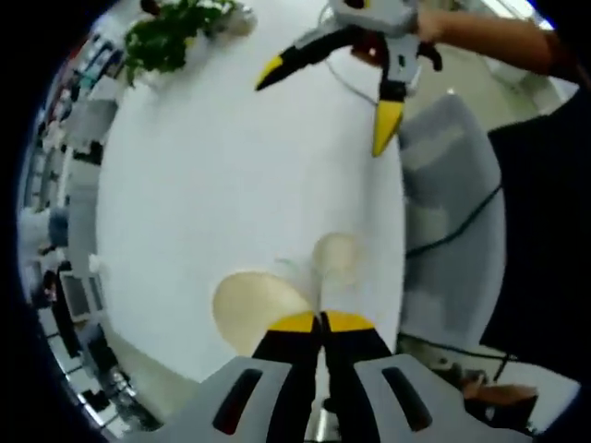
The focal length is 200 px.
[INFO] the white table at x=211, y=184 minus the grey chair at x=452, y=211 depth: 10 cm
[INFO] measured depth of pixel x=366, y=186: 35 cm
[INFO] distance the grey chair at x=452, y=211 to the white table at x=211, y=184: 48 cm
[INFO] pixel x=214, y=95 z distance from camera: 38 cm
